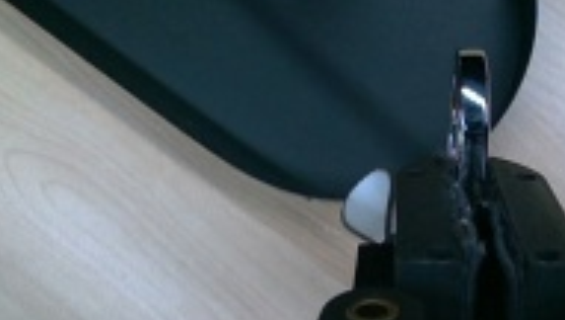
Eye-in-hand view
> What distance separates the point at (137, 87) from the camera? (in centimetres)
Approx. 28.8 centimetres
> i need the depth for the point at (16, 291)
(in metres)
Approx. 0.296 metres
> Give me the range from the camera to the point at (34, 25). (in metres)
Approx. 0.310 metres
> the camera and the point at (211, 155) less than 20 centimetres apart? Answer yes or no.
No
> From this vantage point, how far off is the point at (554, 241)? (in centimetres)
Approx. 7.8 centimetres
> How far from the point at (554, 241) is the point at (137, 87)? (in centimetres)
Approx. 23.4 centimetres
